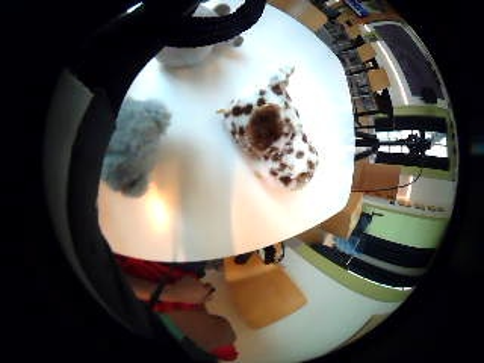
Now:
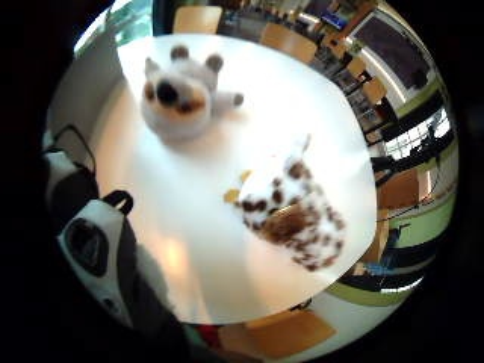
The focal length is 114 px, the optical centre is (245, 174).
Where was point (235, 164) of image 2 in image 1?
[228, 91]
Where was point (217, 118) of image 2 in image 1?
[217, 54]
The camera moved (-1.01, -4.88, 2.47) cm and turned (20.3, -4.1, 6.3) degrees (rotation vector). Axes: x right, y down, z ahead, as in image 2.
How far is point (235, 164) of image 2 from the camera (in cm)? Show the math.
Match in image 1: (228, 91)
Lens distortion: too large to triangulate
Depth: about 15.7 cm
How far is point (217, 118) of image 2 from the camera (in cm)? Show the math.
Match in image 1: (217, 54)
Lens distortion: too large to triangulate
Depth: about 17.3 cm
